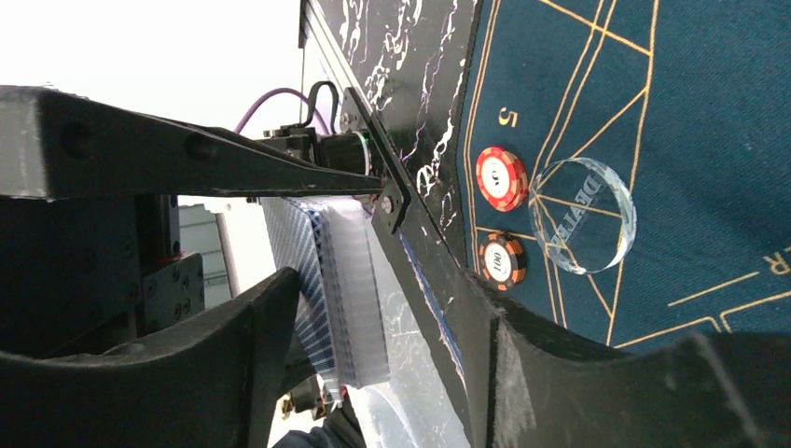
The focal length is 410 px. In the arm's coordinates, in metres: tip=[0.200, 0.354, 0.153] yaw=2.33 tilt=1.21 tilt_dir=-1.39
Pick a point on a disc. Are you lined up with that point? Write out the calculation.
Disc: at (501, 251)
Where the gripper would land if lowered vertically: (374, 275)
Error right in the image: about -0.077 m (as if seen from straight overhead; perspective puts the point's pixel right of the landing spot)
Error up in the image: about -0.042 m (as if seen from straight overhead; perspective puts the point's pixel above the landing spot)
Image right, in the arm's axes = (cos(yaw), sin(yaw)) = (cos(2.33), sin(2.33)) = (-0.688, 0.725)
Image up, in the arm's axes = (-sin(yaw), cos(yaw)) = (-0.725, -0.688)
Move = error right * image right + error up * image up = -0.077 * (-0.688, 0.725) + (-0.042) * (-0.725, -0.688) = (0.083, -0.027) m
Goal = tip + move = (0.200, 0.354) + (0.083, -0.027) = (0.283, 0.327) m
Length of the move = sqrt(0.083^2 + (-0.027)^2) = 0.087 m
Lined up (within 0.02 m)? 0.087 >= 0.02, so no
